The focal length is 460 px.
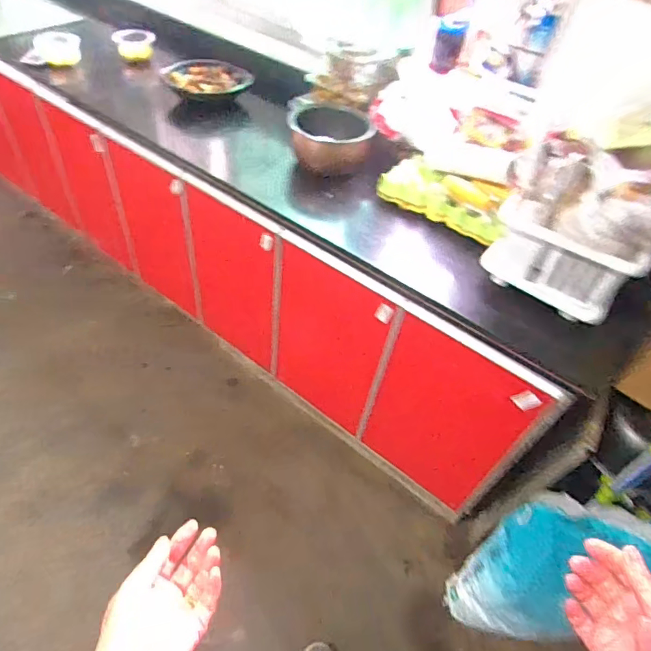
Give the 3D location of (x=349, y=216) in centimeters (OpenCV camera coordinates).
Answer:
(6.6, -30.5, 129.2)

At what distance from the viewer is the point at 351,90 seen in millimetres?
1192

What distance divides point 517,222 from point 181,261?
1.162 m

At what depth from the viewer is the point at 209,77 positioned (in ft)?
4.485

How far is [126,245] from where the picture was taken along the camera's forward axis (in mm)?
1645

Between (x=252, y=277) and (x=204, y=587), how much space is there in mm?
1265

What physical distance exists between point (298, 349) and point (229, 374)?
0.259m

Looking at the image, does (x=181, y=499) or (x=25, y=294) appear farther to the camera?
(x=25, y=294)

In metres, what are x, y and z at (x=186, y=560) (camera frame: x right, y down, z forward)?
(-0.129, 0.218, 0.423)

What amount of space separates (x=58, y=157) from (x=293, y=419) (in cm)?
126.5

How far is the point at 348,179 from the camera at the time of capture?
121.1cm

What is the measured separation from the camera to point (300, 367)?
1.571 m

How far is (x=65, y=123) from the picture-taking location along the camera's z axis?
149.3 cm

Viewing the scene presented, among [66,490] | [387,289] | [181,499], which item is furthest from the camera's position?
[66,490]

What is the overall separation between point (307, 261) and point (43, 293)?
3.984 feet

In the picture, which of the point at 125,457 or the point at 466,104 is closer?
the point at 466,104

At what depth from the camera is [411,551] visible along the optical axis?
130.7 centimetres

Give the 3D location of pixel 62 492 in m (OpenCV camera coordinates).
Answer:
(-0.779, 0.495, 1.342)

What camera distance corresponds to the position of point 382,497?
138.3 cm

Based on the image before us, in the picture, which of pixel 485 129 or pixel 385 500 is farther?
pixel 385 500

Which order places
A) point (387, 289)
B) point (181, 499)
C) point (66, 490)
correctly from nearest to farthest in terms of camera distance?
point (387, 289) → point (181, 499) → point (66, 490)

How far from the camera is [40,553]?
120.3 cm

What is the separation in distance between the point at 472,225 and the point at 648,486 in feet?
2.193
